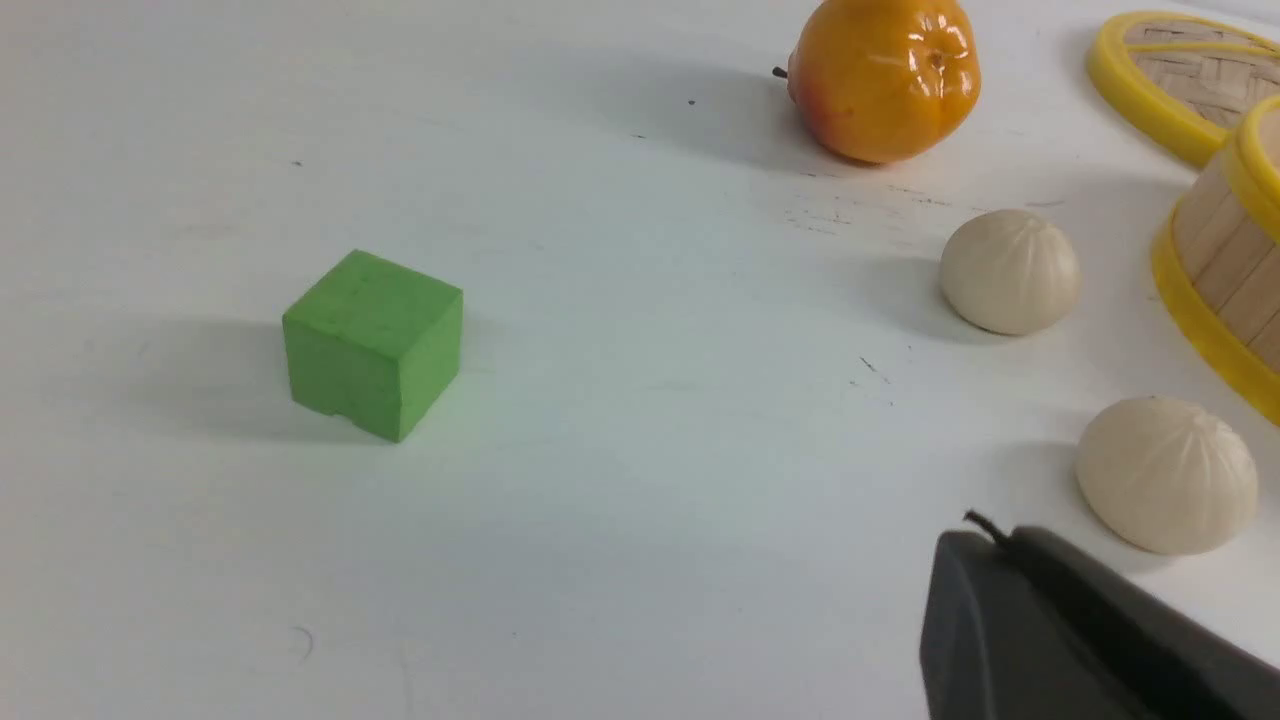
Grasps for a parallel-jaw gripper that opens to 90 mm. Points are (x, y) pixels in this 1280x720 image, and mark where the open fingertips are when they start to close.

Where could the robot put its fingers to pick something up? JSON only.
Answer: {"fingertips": [[268, 320], [510, 405]]}

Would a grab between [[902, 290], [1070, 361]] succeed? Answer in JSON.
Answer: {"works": false, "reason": "slips"}

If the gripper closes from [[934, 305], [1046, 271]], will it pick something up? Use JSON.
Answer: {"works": true}

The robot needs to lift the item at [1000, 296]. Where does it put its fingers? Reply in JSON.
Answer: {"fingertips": [[929, 222], [1074, 368]]}

